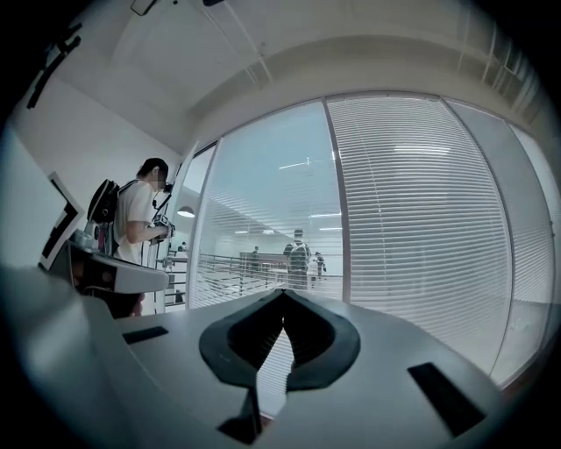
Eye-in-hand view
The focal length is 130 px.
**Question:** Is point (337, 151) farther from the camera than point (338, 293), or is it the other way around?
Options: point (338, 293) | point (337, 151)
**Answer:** point (337, 151)

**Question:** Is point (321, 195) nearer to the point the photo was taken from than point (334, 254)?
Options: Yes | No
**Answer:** No

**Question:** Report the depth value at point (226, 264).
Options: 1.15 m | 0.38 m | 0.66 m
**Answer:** 0.66 m

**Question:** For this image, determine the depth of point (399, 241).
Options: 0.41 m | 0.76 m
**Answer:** 0.41 m

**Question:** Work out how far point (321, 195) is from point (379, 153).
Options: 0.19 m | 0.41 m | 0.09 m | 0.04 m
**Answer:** 0.41 m

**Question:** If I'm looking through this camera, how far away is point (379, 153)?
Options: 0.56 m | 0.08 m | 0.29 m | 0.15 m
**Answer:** 0.56 m

